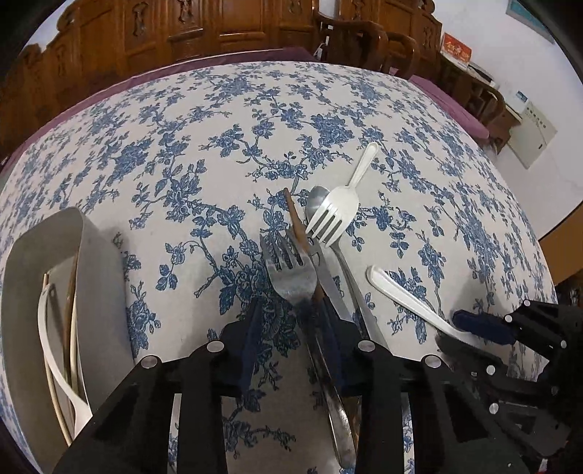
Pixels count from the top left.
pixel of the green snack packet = Can't see any green snack packet.
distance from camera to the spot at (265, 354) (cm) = 12
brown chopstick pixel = (297, 226)
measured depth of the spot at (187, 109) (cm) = 23
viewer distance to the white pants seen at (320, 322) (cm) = Not found.
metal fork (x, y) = (292, 277)
